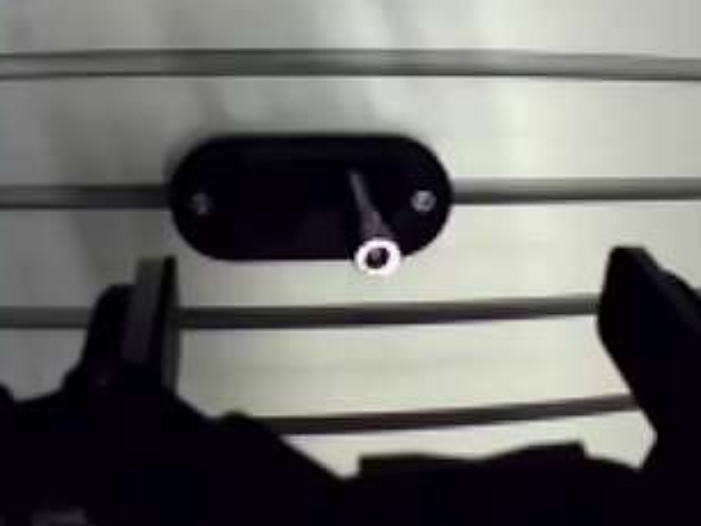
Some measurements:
**Question:** How much distance separates the camera from the black oval holder seen at (258, 194)? If it isn't there, say "absent".
**Answer:** 31.2 centimetres

